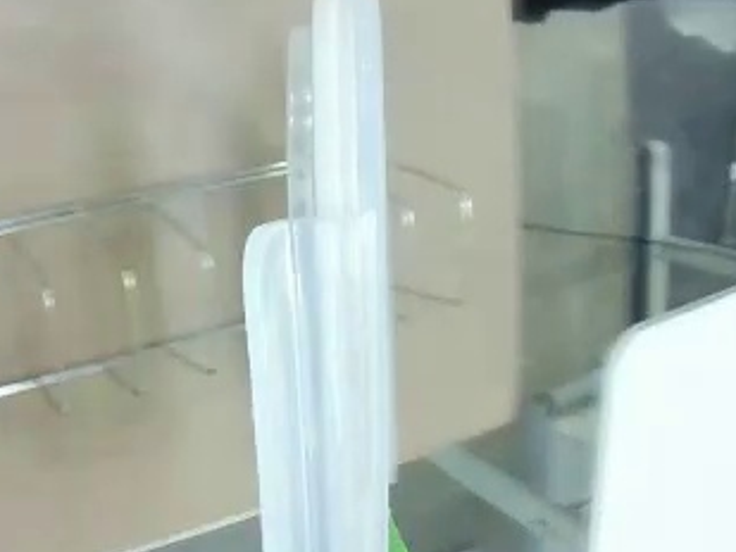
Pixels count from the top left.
Estimate depth: the spot at pixel (494, 286). (in cm)
60.9
Calculate the distance from the spot at pixel (665, 155) to the spot at pixel (487, 415). (in cm)
147.3
What's the distance to the spot at pixel (475, 210) from the camera position in cm?
58.4
The spot at pixel (475, 210) is how far from the spot at pixel (625, 15) in cm?
143.0
what is distance of the spot at pixel (46, 117) to the camera
(in cm)
42.3
camera to the spot at pixel (675, 86) distance pls
(in cm)
194.7
Nearer to camera: the spot at pixel (487, 415), or the spot at pixel (665, 155)?
spot at pixel (487, 415)
